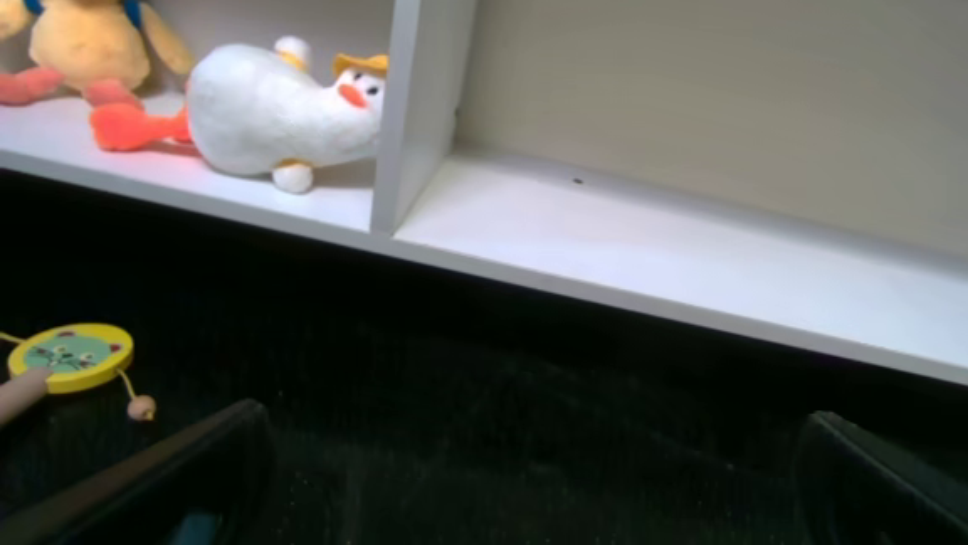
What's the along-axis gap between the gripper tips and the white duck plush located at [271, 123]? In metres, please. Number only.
0.231
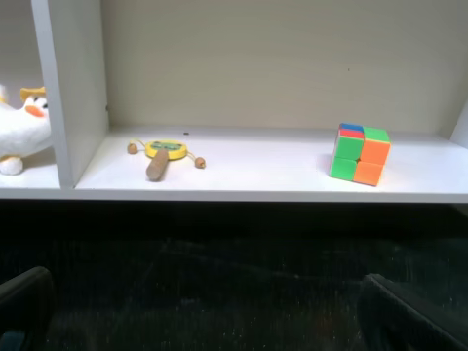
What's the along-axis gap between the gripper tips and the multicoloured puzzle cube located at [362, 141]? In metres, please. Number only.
0.244
